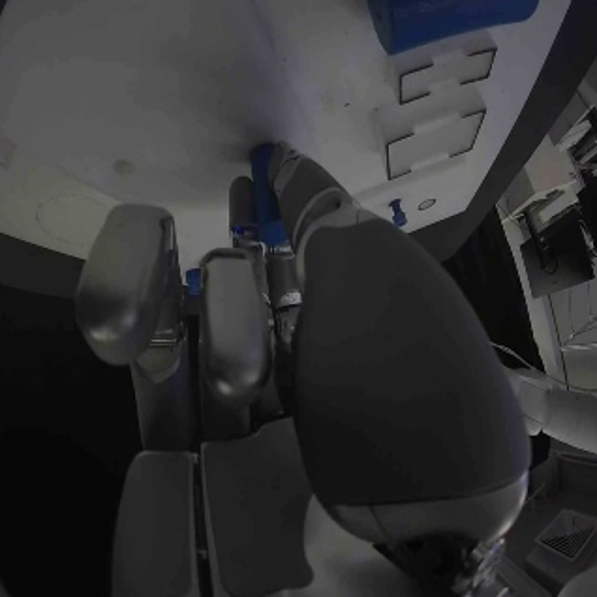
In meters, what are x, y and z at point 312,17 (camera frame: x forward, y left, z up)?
(0.074, -0.003, 0.087)

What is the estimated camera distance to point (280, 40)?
8.0 cm

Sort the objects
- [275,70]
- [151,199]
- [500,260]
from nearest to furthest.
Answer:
[275,70], [151,199], [500,260]

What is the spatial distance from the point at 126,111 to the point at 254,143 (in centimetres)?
6.1

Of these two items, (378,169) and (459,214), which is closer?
(378,169)

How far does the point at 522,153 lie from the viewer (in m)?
0.192

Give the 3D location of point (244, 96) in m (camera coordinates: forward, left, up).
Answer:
(0.089, 0.024, 0.066)

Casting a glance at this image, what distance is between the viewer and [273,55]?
0.077 m

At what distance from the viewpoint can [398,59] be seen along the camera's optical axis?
0.292 ft

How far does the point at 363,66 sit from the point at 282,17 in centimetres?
4.6

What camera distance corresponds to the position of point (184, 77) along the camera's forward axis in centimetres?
7.4

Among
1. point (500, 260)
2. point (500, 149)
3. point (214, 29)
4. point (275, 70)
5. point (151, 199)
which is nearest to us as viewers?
point (214, 29)

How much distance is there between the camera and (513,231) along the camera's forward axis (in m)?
1.221

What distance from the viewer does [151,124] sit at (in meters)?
0.086

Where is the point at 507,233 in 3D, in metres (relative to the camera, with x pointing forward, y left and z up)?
(1.208, -1.309, 0.299)

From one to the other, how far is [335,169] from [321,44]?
87 millimetres

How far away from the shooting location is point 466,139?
0.127 metres

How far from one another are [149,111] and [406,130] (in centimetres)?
12.8

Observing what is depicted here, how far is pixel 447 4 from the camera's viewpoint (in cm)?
4.5

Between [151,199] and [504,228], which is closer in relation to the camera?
[151,199]

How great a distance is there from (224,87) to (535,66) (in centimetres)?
19.6

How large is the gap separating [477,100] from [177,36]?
15.0 centimetres

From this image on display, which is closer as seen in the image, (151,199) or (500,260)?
(151,199)
